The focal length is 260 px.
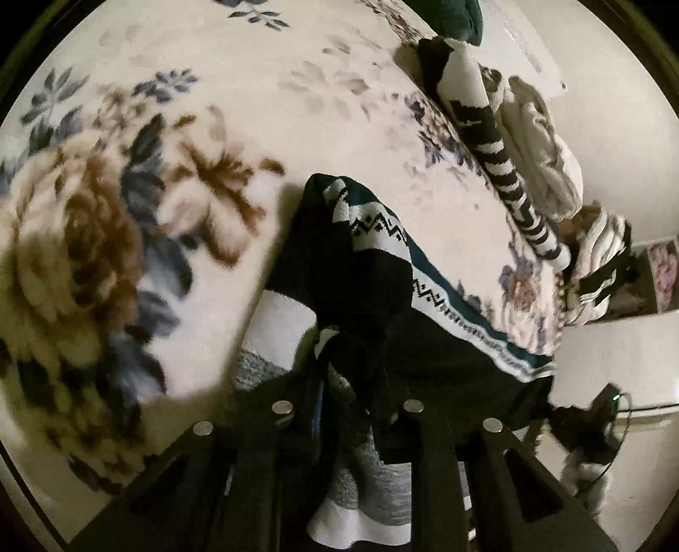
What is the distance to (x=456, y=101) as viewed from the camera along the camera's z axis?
0.23 metres

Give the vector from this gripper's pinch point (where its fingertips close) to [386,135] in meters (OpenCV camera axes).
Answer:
(0.037, -0.159, 0.051)

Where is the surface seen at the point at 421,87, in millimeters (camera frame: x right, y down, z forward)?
(100, -249, 239)

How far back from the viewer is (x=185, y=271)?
95 millimetres

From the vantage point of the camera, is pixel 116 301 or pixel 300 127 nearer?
pixel 116 301

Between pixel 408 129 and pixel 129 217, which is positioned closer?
pixel 129 217

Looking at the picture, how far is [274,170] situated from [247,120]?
0.118 ft

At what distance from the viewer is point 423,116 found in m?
0.22

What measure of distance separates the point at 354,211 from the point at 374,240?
17 mm

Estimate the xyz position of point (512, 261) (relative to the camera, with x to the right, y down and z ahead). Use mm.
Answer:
(240, -41, 311)

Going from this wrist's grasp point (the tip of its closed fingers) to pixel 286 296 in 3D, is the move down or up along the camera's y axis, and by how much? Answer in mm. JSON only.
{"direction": "up", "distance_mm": 33}

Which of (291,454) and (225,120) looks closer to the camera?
(291,454)

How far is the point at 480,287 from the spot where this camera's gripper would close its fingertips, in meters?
0.18

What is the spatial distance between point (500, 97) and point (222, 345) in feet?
1.50

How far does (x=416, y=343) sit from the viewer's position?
0.15 m

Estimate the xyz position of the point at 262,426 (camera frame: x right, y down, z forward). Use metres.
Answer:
(-0.023, 0.039, 0.067)

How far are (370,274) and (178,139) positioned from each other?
11.4cm

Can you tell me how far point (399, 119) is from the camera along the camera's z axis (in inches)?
7.74

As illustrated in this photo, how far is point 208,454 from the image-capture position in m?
0.06

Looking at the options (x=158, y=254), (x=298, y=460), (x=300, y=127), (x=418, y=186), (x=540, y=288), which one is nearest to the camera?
(x=298, y=460)

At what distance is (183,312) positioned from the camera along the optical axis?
0.307 feet

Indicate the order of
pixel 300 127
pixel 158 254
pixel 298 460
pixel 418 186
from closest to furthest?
1. pixel 298 460
2. pixel 158 254
3. pixel 300 127
4. pixel 418 186

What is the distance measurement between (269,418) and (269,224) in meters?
0.09

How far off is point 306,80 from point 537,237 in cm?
45.1

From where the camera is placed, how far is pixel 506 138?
0.981 ft

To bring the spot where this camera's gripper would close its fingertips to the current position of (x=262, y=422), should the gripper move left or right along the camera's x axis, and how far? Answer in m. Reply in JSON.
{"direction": "left", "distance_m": 0.023}

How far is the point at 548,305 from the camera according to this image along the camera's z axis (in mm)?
453
